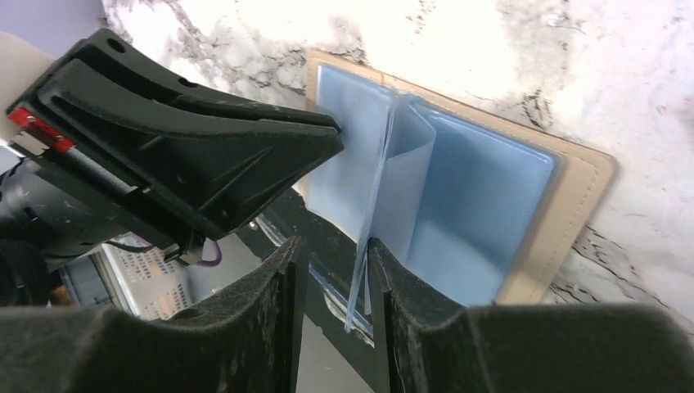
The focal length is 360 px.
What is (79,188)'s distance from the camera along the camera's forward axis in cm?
14.5

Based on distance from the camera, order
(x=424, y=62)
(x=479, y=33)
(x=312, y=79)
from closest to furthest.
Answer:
(x=479, y=33) < (x=424, y=62) < (x=312, y=79)

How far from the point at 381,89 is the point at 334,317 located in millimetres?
192

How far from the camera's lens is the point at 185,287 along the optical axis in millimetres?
710

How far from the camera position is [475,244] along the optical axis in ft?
0.513

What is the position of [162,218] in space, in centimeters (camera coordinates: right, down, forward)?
(-9.3, 1.0, 17.6)

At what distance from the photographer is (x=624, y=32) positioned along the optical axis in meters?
0.099

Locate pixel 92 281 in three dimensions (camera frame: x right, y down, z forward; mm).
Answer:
(-1713, 552, 2347)

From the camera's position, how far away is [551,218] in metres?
0.132

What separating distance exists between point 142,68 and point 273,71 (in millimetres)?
90

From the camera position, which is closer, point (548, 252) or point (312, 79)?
point (548, 252)

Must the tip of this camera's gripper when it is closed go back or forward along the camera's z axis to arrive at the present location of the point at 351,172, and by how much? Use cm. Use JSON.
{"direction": "forward", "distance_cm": 4.9}

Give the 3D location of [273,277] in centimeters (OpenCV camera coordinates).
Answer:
(-2.0, 2.1, 9.6)

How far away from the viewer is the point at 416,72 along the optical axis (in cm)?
15.6

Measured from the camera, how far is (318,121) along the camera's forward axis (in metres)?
0.189

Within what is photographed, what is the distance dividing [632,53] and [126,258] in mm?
829

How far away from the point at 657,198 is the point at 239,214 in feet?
0.578

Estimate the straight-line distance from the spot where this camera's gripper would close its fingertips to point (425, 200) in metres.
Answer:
0.050

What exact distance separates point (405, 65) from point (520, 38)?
5.1 cm

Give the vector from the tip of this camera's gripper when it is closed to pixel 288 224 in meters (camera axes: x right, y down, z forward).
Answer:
(-0.046, 0.003, 0.152)

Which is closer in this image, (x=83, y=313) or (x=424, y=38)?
(x=83, y=313)

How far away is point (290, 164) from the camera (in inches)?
7.28

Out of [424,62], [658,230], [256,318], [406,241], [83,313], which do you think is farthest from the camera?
[406,241]

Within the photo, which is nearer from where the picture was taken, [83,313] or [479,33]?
[83,313]

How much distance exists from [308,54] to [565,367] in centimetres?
20.4

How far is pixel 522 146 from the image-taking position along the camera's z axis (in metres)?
0.128

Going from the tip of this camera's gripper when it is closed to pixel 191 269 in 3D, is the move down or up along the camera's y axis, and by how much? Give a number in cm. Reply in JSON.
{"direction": "down", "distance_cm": 11.4}
